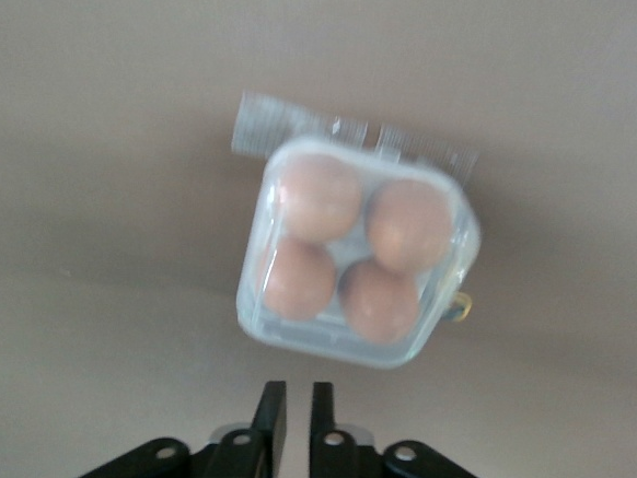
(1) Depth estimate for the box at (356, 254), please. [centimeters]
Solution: 22.3 cm
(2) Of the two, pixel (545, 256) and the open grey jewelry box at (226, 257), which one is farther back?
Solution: I can't find the open grey jewelry box in this picture.
